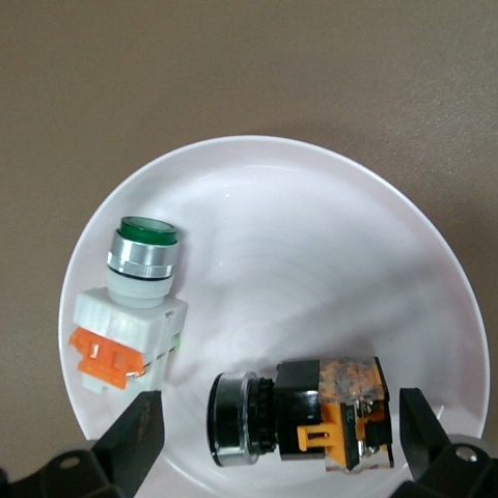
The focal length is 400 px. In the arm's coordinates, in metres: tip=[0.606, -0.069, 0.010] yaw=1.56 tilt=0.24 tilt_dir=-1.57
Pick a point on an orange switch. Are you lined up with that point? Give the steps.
Orange switch: pixel (300, 413)
Spot straight below the gripper: (281, 396)
Gap right in the picture ≈ 0.011 m
Gap up in the picture ≈ 0.002 m
Picture right, in the arm's axes = (cos(yaw), sin(yaw)) = (cos(1.56), sin(1.56)) = (0.011, 1.000)
Picture up, in the arm's axes = (-sin(yaw), cos(yaw)) = (-1.000, 0.011)
Move = gap right × picture right + gap up × picture up = 0.011 × (0.011, 1.000) + 0.002 × (-1.000, 0.011) = (-0.002, 0.011) m
Target = tip + move = (0.606, -0.069) + (-0.002, 0.011) = (0.604, -0.058) m
Length of the move = √((-0.002)² + 0.011²) = 0.011 m
Lined up (within 0.02 m)? 0.011 < 0.02, so yes
